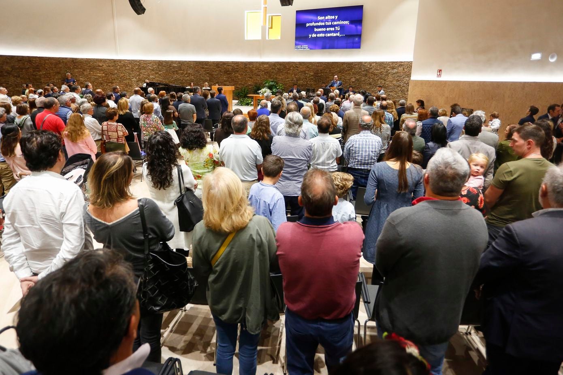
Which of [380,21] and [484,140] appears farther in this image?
[380,21]

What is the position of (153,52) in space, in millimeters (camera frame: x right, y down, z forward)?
(-6539, -6880, 17375)

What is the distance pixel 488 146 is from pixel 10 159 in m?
5.52

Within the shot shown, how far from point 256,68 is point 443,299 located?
16567mm

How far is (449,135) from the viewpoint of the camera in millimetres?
6250

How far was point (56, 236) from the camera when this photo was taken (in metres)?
2.11

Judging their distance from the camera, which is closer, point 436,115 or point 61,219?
point 61,219

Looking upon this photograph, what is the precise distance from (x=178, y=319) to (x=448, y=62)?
1149 cm

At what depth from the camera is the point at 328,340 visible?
1.76 m

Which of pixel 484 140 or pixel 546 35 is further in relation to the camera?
pixel 546 35

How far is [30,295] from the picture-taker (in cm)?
80

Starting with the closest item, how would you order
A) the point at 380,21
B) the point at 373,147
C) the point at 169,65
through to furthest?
the point at 373,147
the point at 380,21
the point at 169,65

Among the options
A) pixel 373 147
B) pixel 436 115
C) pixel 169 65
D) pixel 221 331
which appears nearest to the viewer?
pixel 221 331

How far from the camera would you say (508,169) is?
2586mm

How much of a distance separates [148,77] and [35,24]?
5.03m

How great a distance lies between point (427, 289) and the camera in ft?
5.32

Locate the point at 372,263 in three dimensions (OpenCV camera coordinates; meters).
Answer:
(0.96, 0.81, 3.58)

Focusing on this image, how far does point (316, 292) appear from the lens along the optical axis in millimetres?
1695

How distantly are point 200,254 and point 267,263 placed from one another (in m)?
0.37

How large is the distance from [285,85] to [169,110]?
37.0 ft

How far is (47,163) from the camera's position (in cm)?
204

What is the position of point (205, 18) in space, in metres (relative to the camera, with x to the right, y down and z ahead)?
(-3.70, -8.29, 16.67)

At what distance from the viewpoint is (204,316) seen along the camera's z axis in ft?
9.74
